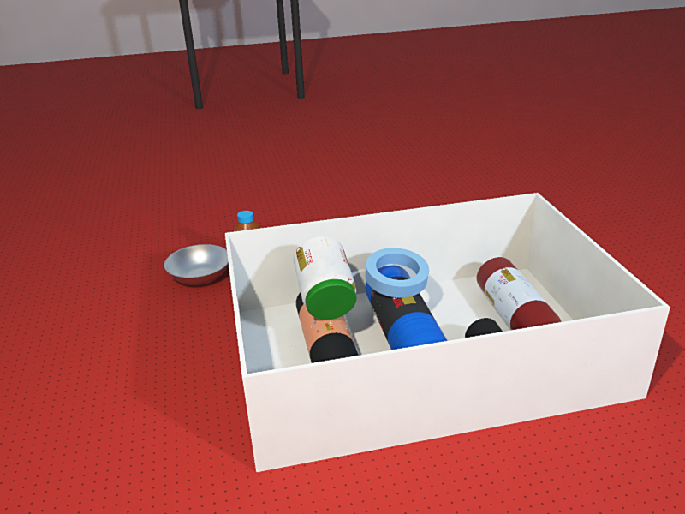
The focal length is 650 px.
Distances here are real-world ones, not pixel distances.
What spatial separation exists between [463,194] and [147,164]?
3.053ft

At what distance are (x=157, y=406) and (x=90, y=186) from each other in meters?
0.969

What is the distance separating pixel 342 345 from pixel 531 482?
1.097 feet

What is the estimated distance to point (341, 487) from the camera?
869 millimetres

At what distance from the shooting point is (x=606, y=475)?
2.857 feet

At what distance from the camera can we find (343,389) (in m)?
0.857

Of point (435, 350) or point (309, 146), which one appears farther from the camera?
point (309, 146)

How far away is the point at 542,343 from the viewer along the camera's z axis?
89.3 centimetres

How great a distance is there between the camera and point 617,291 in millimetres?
1020

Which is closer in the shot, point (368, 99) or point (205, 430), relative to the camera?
point (205, 430)

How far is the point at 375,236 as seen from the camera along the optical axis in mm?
1214

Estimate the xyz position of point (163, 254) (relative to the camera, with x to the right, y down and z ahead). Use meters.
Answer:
(-0.399, -0.005, 1.438)

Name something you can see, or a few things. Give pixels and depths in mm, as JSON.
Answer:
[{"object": "jar", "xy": [324, 277], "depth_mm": 1024}, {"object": "bowl", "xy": [197, 264], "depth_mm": 1379}]

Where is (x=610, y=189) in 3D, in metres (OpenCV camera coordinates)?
(0.681, -0.171, 1.647)

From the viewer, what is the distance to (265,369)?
1082 mm

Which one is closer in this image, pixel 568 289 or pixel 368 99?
pixel 568 289

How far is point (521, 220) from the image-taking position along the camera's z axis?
126.6cm

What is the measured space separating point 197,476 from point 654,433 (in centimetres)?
65.3
